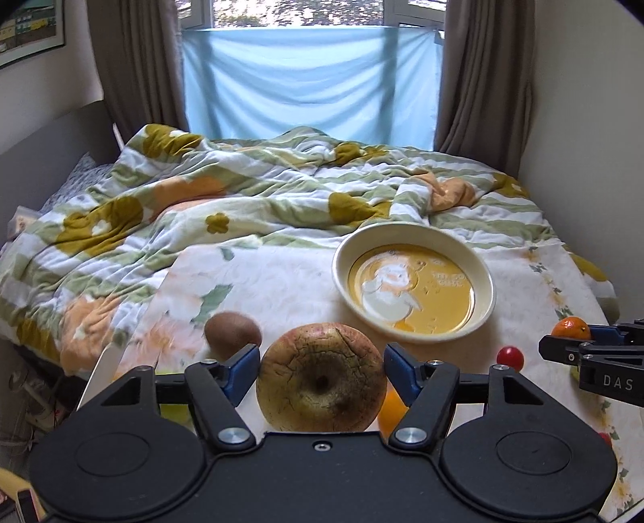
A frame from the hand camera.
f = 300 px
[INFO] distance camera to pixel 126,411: 2.4 inches.
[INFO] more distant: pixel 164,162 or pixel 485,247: Pixel 164,162.
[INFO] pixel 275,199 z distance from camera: 31.4 inches.
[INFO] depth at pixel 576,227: 31.2 inches.
